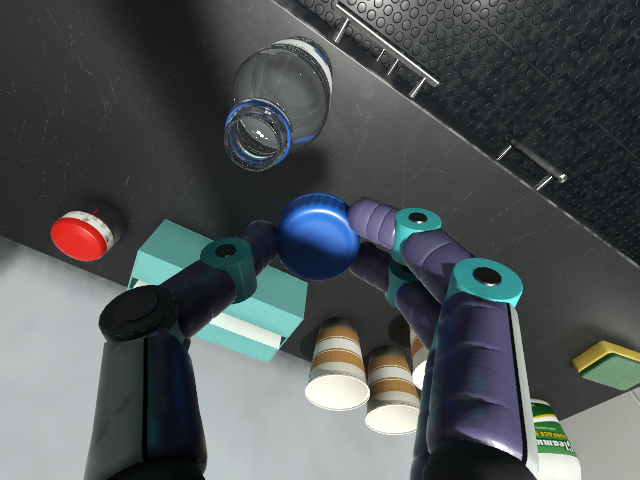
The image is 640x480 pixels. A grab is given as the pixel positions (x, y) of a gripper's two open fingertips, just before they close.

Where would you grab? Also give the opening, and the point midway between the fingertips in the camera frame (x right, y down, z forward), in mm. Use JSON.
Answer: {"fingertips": [[60, 205], [119, 251]], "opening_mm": 83, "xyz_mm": [-287, -13, 401]}

